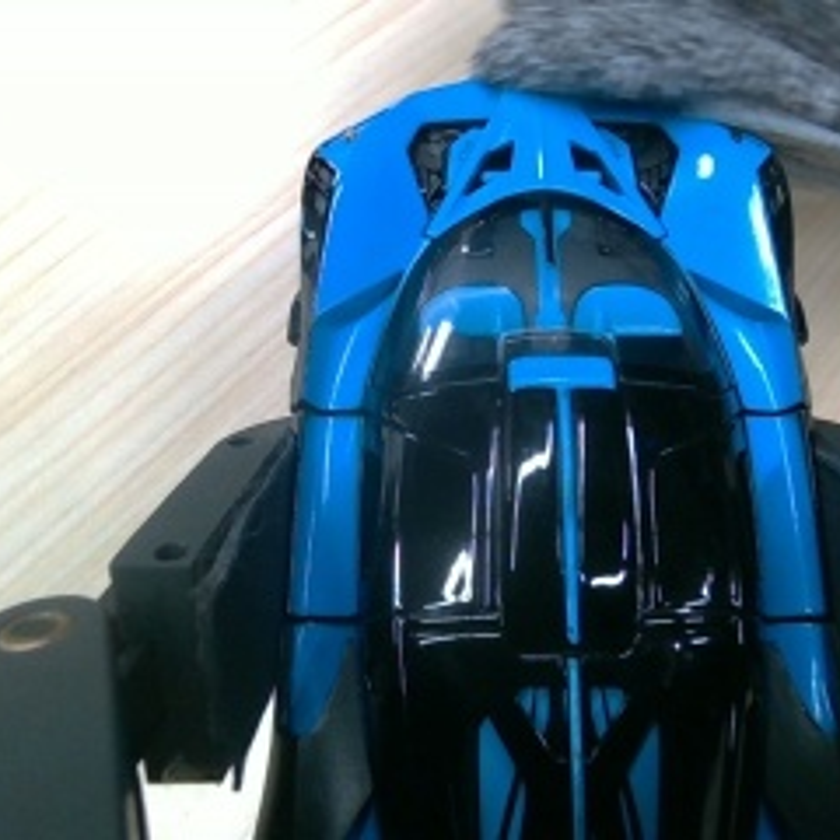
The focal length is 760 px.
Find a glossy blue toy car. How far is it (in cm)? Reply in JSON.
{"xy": [561, 642], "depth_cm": 6.7}
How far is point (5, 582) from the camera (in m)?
0.150
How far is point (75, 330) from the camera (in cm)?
17.2
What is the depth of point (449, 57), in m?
0.203
